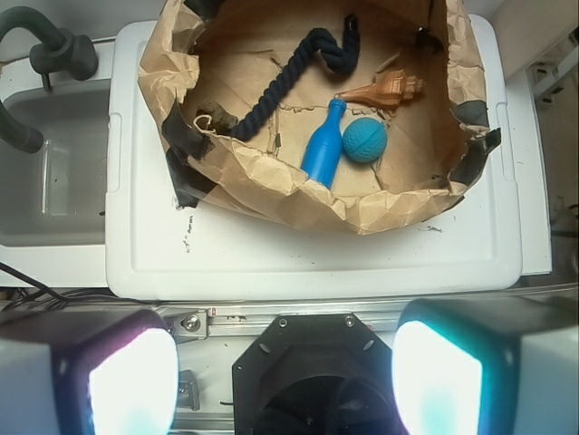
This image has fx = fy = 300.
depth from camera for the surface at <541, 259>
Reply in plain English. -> I'd say 28.3 cm.
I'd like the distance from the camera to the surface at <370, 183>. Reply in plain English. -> The camera is 29.4 cm from the surface at <370, 183>.
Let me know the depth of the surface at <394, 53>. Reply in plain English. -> The surface at <394, 53> sits about 30.1 cm away.
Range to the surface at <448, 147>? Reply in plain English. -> It's about 28.0 cm away.
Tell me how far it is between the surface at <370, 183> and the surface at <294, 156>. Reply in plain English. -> Straight line: 8.0 cm.
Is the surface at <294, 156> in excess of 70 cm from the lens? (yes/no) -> no
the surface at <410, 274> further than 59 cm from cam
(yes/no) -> no
